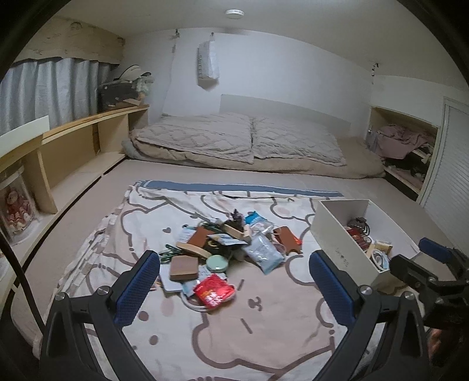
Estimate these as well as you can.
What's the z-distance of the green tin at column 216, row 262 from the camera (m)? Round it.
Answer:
0.40 m
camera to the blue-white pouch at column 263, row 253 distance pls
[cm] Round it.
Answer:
43 cm
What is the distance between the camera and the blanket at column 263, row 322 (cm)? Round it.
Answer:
30 cm
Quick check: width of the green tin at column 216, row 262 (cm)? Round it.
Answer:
5 cm
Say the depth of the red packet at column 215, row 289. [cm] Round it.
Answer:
34 cm
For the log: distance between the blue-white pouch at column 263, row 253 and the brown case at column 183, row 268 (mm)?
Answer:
196 mm
